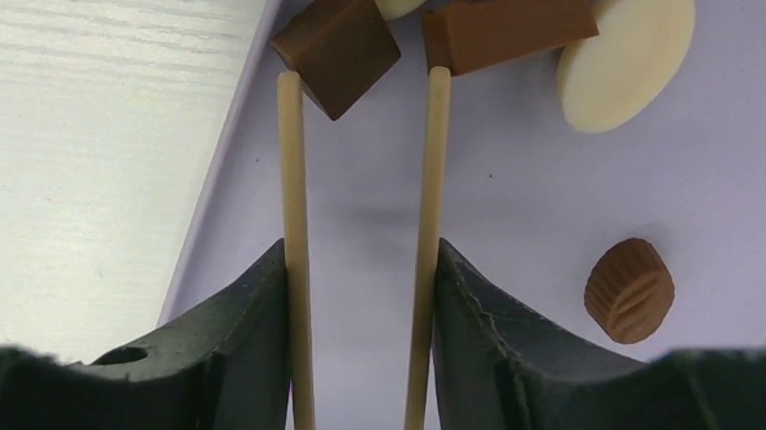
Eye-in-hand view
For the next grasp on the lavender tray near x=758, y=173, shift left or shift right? right
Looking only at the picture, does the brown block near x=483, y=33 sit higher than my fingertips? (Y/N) Y
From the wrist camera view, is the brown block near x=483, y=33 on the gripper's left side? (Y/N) N
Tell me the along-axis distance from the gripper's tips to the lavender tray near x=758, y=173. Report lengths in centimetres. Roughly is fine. 3 cm
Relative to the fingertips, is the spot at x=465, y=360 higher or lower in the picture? lower
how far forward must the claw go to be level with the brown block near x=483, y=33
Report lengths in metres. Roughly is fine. 0.02 m
